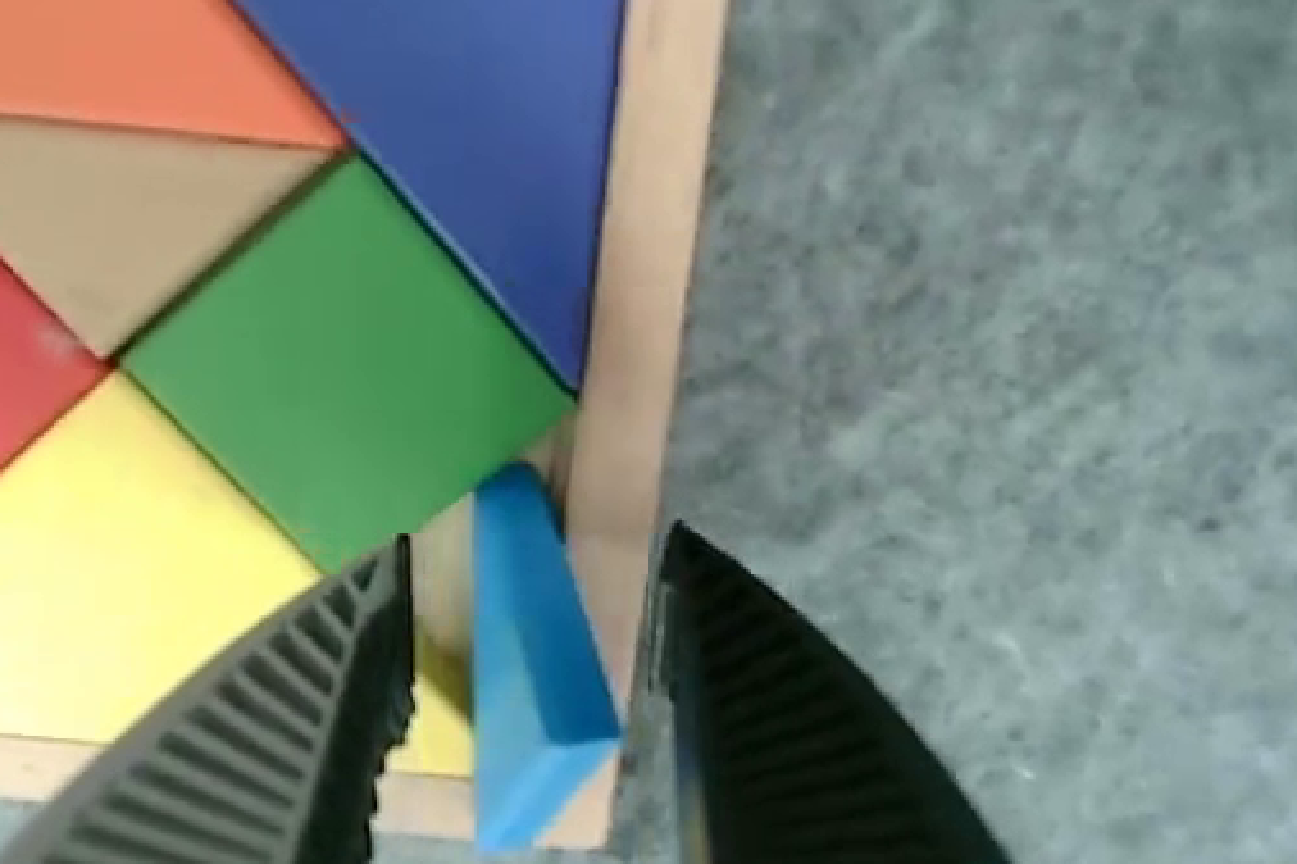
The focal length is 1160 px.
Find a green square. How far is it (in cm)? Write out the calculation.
Pixel: (342, 360)
Opposite edges: (236, 258), (453, 500)
Span in the image = sqrt((453 - 236)^2 + (500 - 258)^2) = 325 px
Actual span: about 3.5 cm
Depth = focal length * actual span / span in the image = 1160 * 3.5 / 325 = 12.5 cm
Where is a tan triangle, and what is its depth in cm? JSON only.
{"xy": [85, 203], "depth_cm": 11.4}
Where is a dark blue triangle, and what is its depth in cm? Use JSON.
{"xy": [444, 26], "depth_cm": 10.6}
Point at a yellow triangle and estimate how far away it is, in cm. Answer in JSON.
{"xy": [60, 588], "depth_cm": 13.7}
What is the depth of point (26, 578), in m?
0.136
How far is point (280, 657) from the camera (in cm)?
10.4
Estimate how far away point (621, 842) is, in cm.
15.0
